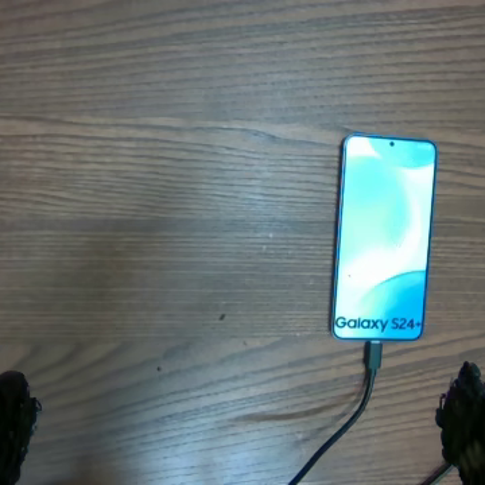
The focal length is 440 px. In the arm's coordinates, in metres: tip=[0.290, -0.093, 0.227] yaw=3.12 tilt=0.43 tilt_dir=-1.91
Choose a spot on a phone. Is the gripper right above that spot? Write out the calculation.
Phone: pixel (387, 163)
Where the gripper would land: (198, 273)
Offset right in the image ≈ 0.142 m
Offset up in the image ≈ 0.085 m
Image right, in the arm's axes = (cos(yaw), sin(yaw)) = (cos(3.12), sin(3.12)) = (-1.000, 0.022)
Image up, in the arm's axes = (-sin(yaw), cos(yaw)) = (-0.022, -1.000)
Move = offset right × image right + offset up × image up = 0.142 × (-1.000, 0.022) + 0.085 × (-0.022, -1.000) = (-0.144, -0.082) m
Target = tip + move = (0.290, -0.093) + (-0.144, -0.082) = (0.146, -0.175) m
Distance to move = √((-0.144)² + (-0.082)²) = 0.166 m
Lined up (within 0.02 m)? 0.166 ≥ 0.02, so no
